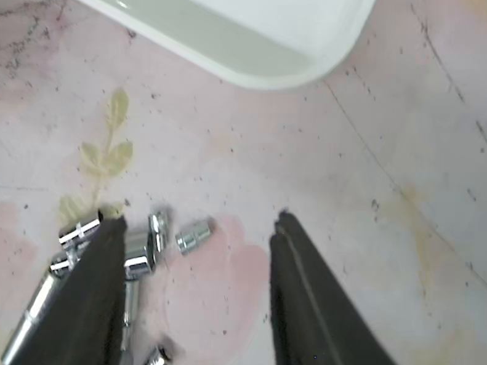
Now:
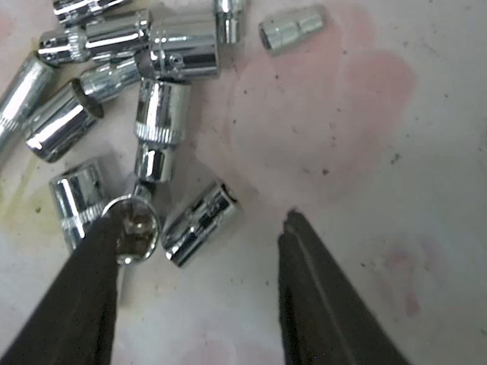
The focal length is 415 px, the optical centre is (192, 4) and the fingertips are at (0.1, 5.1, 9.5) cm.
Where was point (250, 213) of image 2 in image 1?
out of view
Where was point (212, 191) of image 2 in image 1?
[154, 354]
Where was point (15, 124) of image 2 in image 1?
[37, 319]
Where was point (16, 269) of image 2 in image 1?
out of view
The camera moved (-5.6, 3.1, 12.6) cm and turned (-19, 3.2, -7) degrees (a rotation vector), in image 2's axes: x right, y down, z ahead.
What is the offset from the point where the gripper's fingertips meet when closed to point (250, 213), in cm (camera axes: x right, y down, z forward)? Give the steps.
Same point in image 1: out of view, so can't triangulate
Depth ≈ 13.8 cm
Right of the camera ≈ 1.9 cm
Down from the camera ≈ 6.5 cm
From the fingertips = (right, down, depth) - fingertips = (1.9, 6.5, 13.8) - (0.1, 5.1, 9.5) = (1.8, 1.4, 4.3) cm
Between the fingers? no
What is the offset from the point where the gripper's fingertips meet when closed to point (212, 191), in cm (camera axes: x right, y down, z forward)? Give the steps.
Same point in image 1: (154, 354)
Lens distortion: small
With the camera's turn undone = (154, 354) rotated by (19, -3.2, 7) degrees = (112, 160)
Shift in x = 112 - 212 = -100 px
Pixels from centre = 112 - 192 = -80 px
Depth = (focal length * move right - pixels from centre * move ahead) / shift = (415 * (-5.6) - (-80) * 12.6) / (-100) = (-2324 - (-1008)) / (-100) = -1316 / (-100) = 13.2 cm
Right of the camera ≈ 0.6 cm
Down from the camera ≈ 5.5 cm
From the fingertips = (right, down, depth) - fingertips = (0.6, 5.5, 13.2) - (0.1, 5.1, 9.5) = (0.5, 0.4, 3.7) cm
Between the fingers? no
